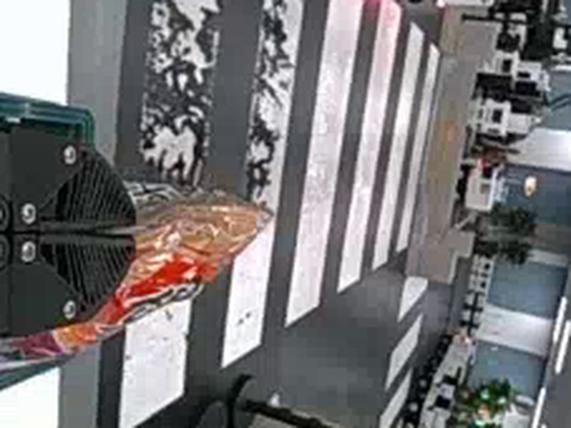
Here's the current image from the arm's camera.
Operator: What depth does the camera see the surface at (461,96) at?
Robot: From the lens, the surface at (461,96) is about 700.3 centimetres away.
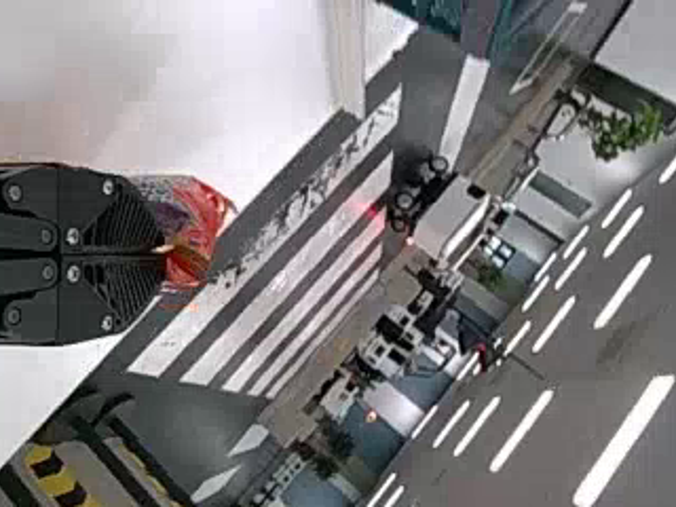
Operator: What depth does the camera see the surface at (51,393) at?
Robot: From the lens, the surface at (51,393) is about 51.6 centimetres away.
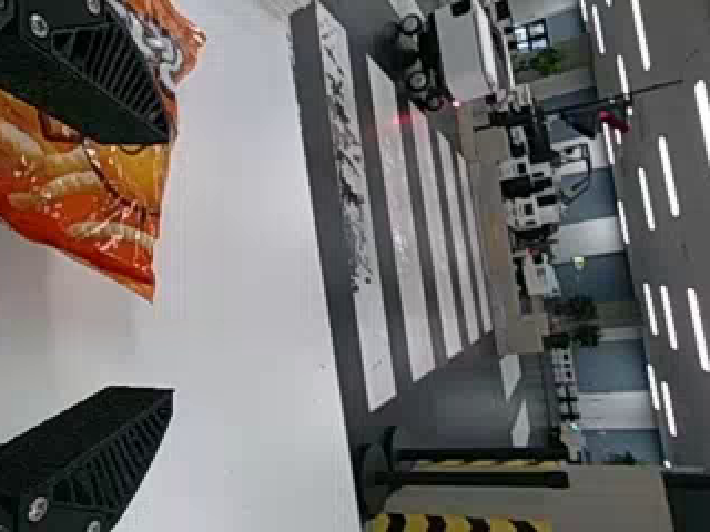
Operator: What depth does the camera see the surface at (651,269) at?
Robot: From the lens, the surface at (651,269) is about 1012.0 centimetres away.
